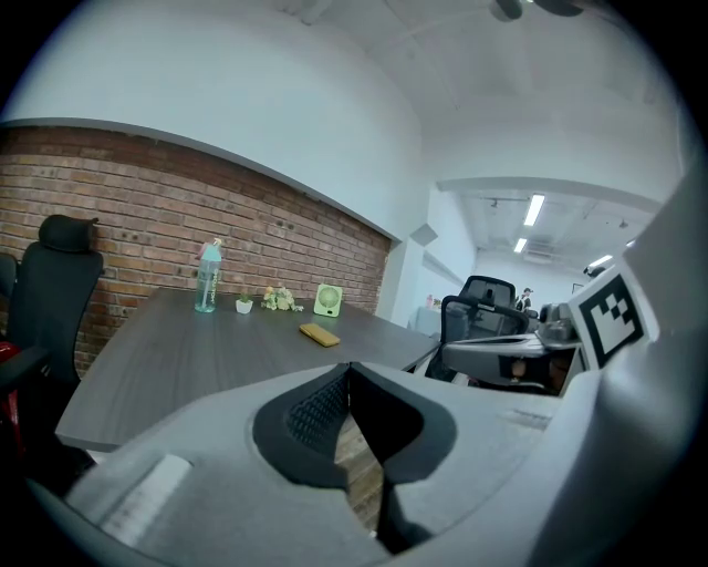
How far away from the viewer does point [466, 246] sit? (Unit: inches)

Looks like 149.8 in.

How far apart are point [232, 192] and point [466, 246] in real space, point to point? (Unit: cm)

They're about 476.1 cm apart.

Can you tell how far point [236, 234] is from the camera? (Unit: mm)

Somewhere near 760 mm.

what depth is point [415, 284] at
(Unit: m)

Looks like 1.828 m.

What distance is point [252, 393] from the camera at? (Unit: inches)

About 2.5 in.

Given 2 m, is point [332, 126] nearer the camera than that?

yes

